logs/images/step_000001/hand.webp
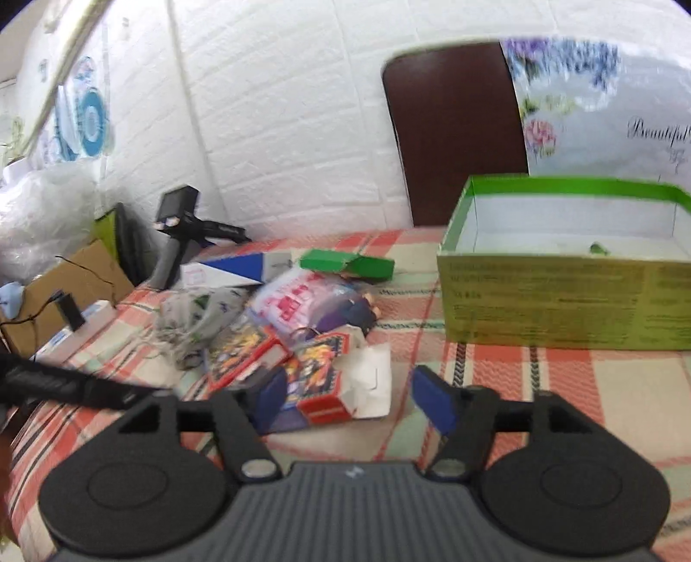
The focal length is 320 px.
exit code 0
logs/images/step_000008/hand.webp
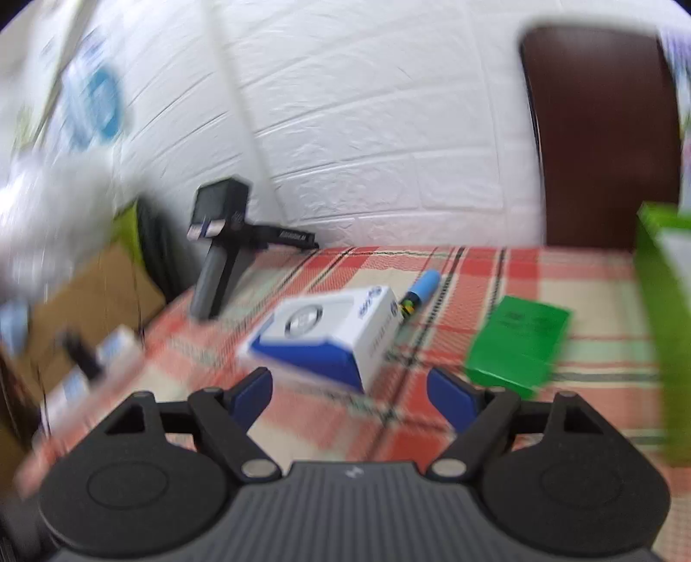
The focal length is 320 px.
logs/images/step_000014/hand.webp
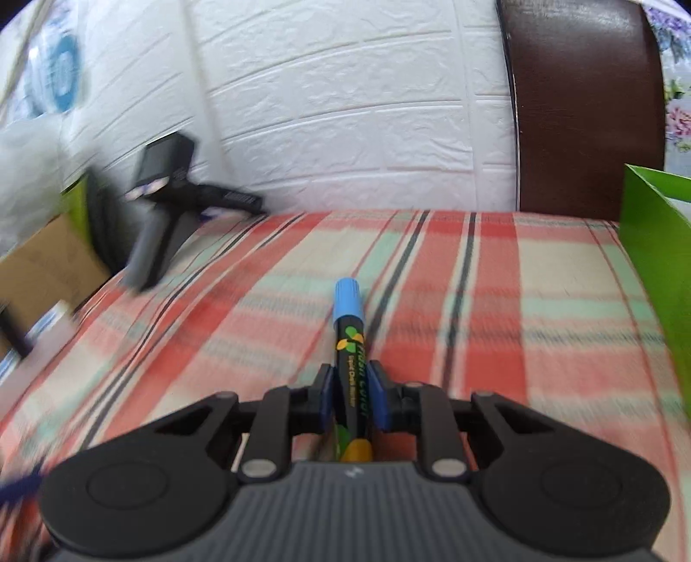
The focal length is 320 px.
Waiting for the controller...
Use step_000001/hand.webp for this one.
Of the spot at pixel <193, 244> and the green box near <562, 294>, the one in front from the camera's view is the green box near <562, 294>.
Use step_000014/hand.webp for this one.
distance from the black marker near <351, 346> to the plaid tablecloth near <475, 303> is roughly 92 mm
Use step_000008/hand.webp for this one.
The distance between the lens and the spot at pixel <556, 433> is 62 mm.
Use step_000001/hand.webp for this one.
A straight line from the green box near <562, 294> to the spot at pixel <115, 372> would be 413 mm long.
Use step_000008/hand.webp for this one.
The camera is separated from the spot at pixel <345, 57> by 296 mm.
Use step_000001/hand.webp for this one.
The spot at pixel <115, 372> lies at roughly 279 mm from the camera.
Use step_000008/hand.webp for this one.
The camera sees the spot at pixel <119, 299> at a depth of 444 mm.
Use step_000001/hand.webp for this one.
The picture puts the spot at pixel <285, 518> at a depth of 43 mm.
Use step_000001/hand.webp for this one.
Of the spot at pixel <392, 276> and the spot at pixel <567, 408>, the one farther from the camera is the spot at pixel <392, 276>.
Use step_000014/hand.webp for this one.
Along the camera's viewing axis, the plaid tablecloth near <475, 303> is 188 mm out.
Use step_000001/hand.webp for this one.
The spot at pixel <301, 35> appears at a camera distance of 356 mm.
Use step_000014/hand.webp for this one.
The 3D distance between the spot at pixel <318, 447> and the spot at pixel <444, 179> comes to 295 mm.
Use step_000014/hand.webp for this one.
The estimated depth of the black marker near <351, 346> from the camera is 140 mm.
